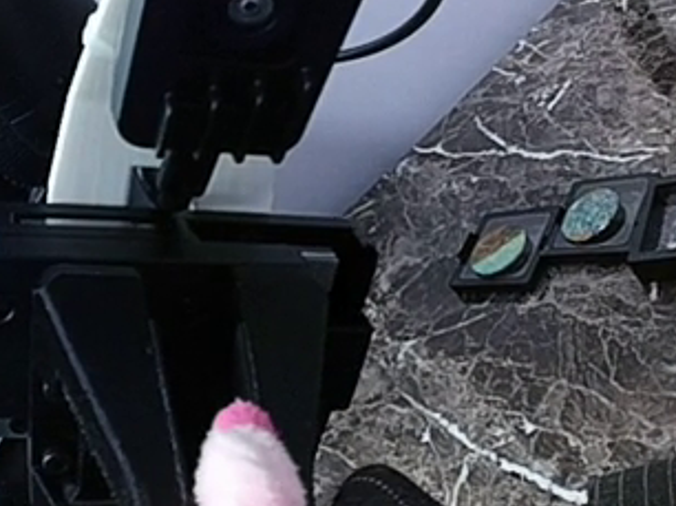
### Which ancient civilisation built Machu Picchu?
Machu Picchu was built by the Inca.

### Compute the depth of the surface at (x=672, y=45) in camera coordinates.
Approx. 562 millimeters

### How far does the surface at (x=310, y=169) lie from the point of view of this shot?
Approx. 727 millimeters

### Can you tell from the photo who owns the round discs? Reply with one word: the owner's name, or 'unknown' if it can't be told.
Unknown

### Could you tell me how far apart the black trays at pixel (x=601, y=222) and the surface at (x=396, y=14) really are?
Approx. 359 millimeters

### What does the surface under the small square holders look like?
Dark marble with pale veins

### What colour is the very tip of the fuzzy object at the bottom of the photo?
The tip of the fuzzy object is bright pink.

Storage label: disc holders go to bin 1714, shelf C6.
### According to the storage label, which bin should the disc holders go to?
The disc holders should go to bin 1714.

